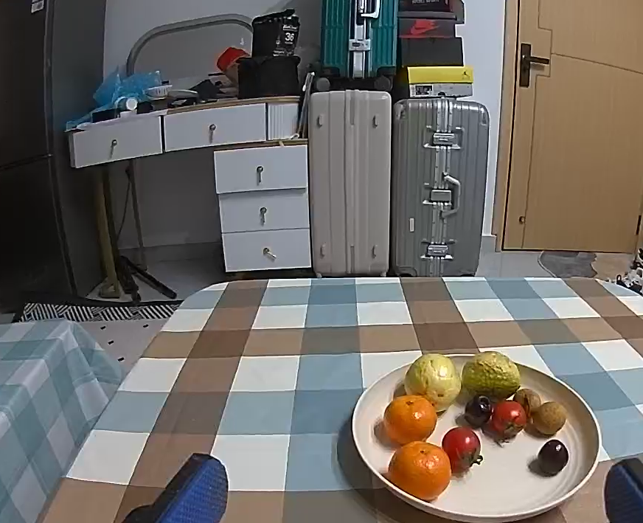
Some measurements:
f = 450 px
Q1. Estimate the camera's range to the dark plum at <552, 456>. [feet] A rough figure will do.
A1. 1 ft.

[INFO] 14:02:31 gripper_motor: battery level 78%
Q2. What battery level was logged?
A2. The logged battery level was 78%.

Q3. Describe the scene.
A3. A plate of assorted fruit sits on a table with a checked cloth in blue, brown and white. Behind it are upright suitcases, a white desk with drawers and a cluttered top, and a wooden door. A dark, tall appliance-like cabinet stands at the left.

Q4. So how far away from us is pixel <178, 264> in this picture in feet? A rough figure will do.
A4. 8 ft.

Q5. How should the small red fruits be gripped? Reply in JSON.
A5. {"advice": "Use a light, slow grip so the soft skin isn't crushed or pierced."}

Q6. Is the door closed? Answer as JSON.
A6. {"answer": "yes"}

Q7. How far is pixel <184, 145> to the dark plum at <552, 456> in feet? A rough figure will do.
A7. 6 ft.

